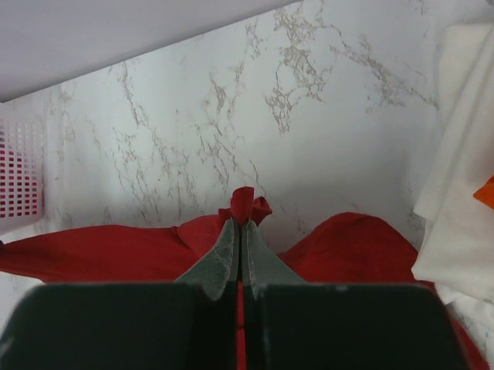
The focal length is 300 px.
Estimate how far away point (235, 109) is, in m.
0.354
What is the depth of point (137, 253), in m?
0.397
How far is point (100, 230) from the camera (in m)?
0.419
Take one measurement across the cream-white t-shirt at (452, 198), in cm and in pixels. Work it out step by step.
True span ≈ 21.0 cm
Endpoints: (452, 26), (452, 305)
Apparent span = 305 - 26 = 279 px
